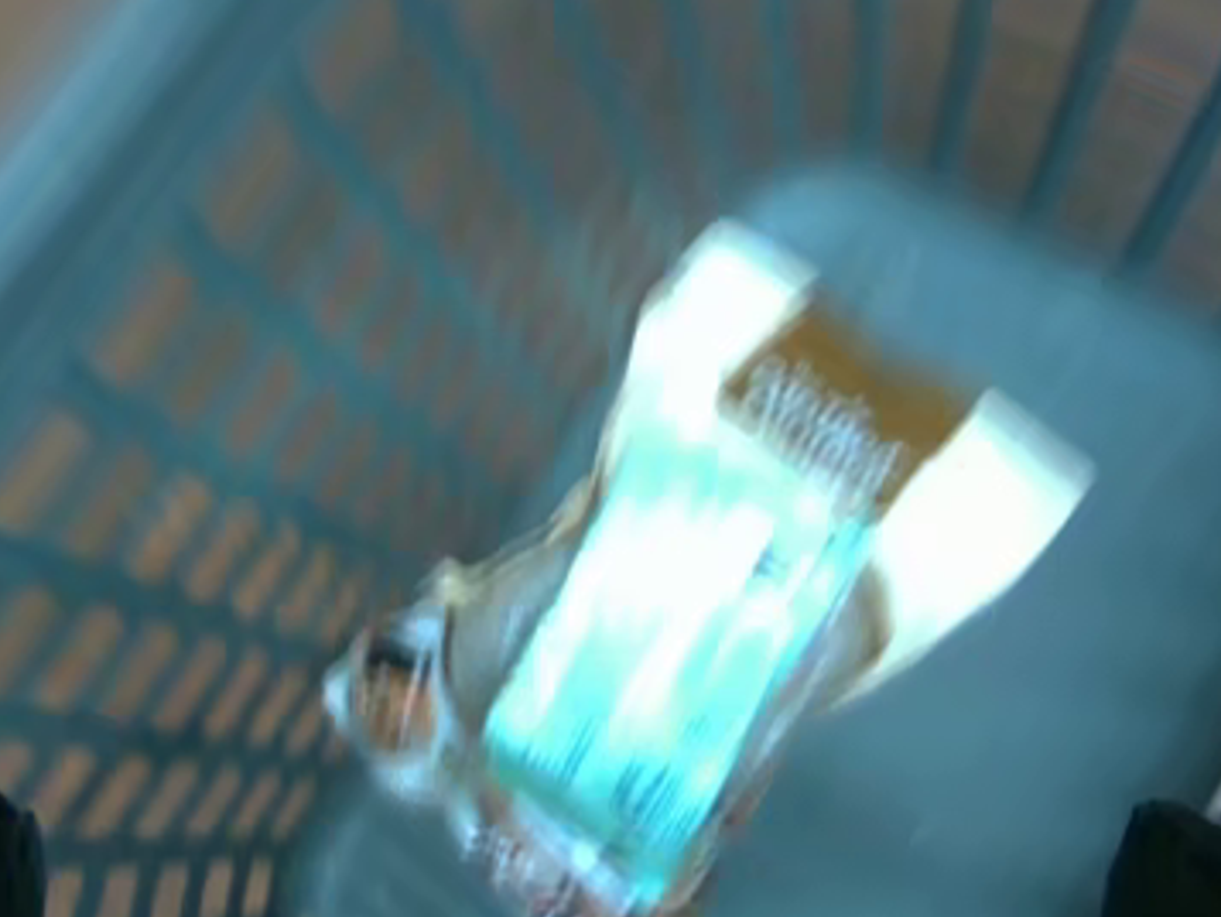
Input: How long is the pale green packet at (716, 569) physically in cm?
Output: 12.8cm
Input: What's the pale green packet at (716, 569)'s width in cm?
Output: 7.0cm
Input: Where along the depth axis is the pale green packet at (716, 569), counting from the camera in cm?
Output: 33.8cm
